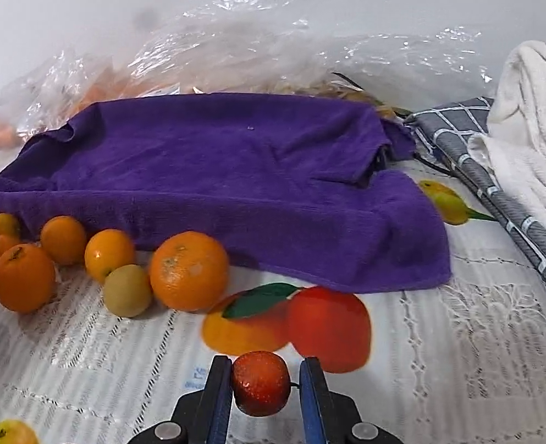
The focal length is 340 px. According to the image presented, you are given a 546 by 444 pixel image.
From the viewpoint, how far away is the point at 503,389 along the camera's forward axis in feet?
0.40

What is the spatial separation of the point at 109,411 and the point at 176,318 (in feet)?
0.19

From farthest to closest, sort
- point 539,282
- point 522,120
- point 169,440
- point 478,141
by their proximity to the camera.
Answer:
1. point 522,120
2. point 478,141
3. point 539,282
4. point 169,440

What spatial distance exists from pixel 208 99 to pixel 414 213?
0.851 feet

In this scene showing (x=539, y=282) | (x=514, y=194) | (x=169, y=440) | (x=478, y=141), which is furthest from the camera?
(x=478, y=141)

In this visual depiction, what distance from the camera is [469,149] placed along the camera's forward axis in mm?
260

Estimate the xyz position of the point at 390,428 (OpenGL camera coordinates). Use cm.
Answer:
(5.0, -8.3, -11.5)

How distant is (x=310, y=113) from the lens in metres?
0.33

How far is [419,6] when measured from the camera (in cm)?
35.3

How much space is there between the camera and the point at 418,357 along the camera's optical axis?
14.2 centimetres

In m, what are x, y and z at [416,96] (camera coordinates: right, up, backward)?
(0.167, 0.154, -0.358)

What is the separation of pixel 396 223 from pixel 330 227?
0.04 m

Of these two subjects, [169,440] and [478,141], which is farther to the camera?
[478,141]

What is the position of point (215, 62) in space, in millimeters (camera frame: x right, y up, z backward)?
(-68, 197, -378)

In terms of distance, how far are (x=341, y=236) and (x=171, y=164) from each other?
177 millimetres

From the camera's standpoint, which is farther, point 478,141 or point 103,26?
point 103,26

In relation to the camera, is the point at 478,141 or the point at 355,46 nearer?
the point at 478,141

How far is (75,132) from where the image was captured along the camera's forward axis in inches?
12.31

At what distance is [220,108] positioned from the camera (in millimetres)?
347

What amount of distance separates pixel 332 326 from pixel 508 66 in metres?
0.36

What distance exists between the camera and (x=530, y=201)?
20.0 centimetres

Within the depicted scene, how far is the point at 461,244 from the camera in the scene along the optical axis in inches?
8.25

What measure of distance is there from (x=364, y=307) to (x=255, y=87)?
10.82 inches
